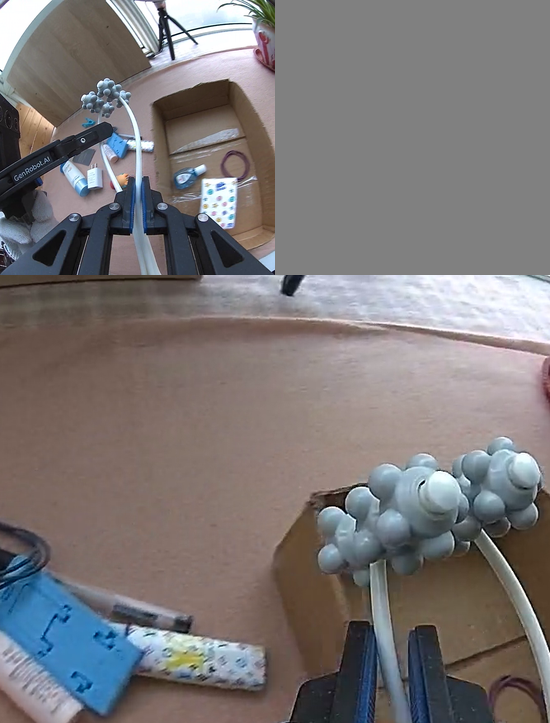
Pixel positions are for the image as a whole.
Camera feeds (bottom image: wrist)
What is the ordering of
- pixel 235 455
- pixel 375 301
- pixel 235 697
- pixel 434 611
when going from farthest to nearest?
1. pixel 375 301
2. pixel 235 455
3. pixel 434 611
4. pixel 235 697

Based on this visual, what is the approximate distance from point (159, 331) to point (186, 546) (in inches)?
6.44

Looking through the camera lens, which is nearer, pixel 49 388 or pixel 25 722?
pixel 25 722

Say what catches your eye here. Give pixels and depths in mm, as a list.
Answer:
- bench [224,403]: 329 mm

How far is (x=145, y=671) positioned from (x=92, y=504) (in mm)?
94

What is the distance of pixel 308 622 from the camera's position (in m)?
0.239

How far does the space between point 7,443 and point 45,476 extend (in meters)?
0.034

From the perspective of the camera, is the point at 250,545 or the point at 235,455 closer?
the point at 250,545

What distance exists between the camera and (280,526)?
0.294 metres

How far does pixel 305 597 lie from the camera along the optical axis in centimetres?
24.1

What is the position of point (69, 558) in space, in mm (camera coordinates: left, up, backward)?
(106, -29, -243)

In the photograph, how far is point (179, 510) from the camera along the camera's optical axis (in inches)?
10.95

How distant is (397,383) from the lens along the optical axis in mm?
401

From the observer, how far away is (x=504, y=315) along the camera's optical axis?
566 mm

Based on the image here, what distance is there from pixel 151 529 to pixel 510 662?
0.756ft

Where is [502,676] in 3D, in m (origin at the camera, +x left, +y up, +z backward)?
(-0.136, -0.111, -0.276)

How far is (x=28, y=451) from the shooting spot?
265mm

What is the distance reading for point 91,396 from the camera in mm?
298
